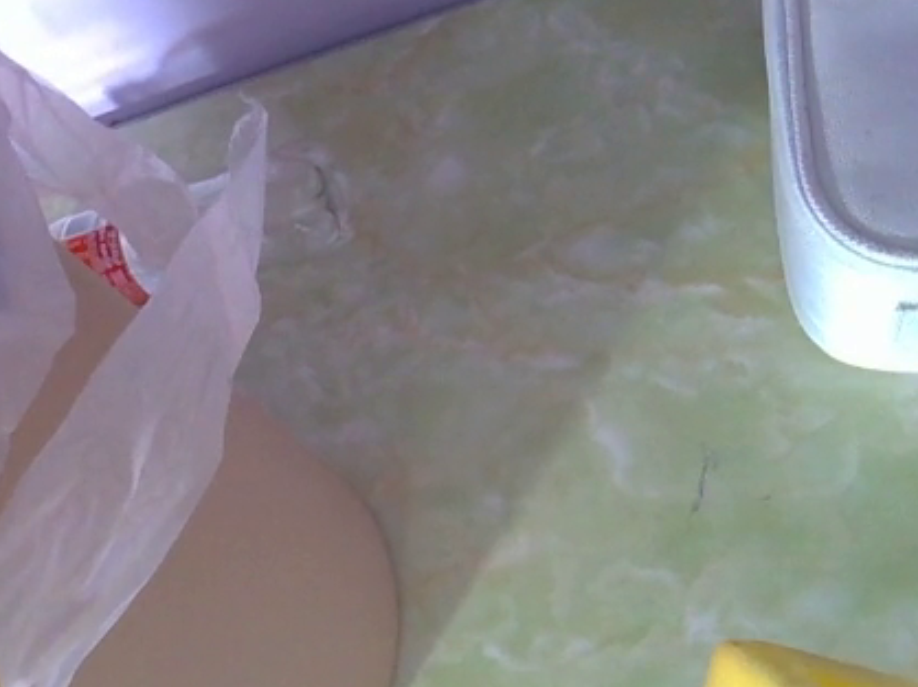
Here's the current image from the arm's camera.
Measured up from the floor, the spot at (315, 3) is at two centimetres.
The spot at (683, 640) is zero centimetres above the floor.
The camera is thirty-six centimetres above the floor.
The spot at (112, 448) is twenty-three centimetres above the floor.
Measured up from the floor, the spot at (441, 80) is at zero centimetres.
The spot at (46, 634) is twenty-three centimetres above the floor.
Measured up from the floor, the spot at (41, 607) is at twenty-four centimetres.
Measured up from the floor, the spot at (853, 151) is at nine centimetres.
